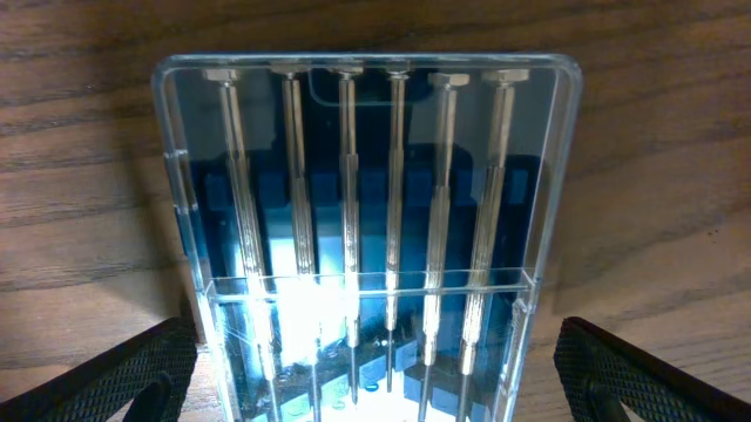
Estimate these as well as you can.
vertical error from the tool axis to the case seen at (x=365, y=201), wrist view (centimeters): up 3.8
TCP to the case seen at (x=365, y=201) along tool axis (centimeters): 0.6
